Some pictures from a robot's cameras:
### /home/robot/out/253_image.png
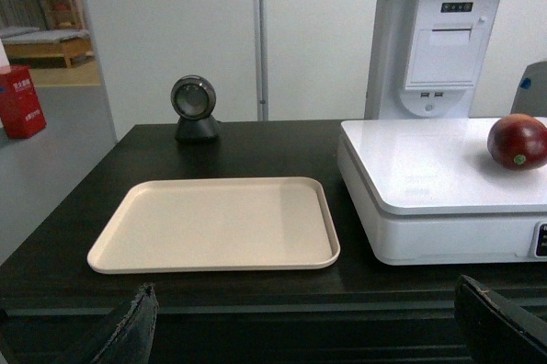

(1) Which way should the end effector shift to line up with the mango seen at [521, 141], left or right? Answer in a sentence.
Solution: The side of the gripper that the mango seen at [521, 141] is on is the right.
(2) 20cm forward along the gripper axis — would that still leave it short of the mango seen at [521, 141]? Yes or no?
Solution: Yes
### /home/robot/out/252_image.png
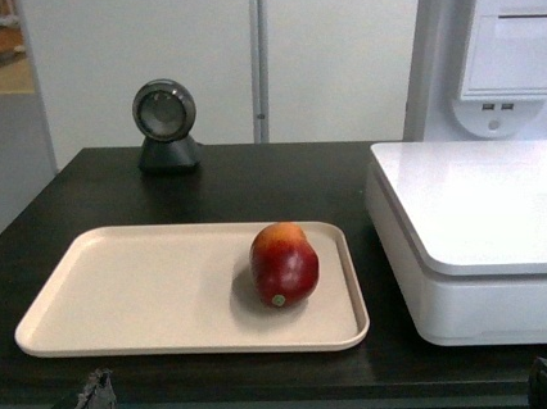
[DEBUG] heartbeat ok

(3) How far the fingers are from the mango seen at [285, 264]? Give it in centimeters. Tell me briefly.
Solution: Distance from the fingertips to the mango seen at [285, 264]: 35.5cm.
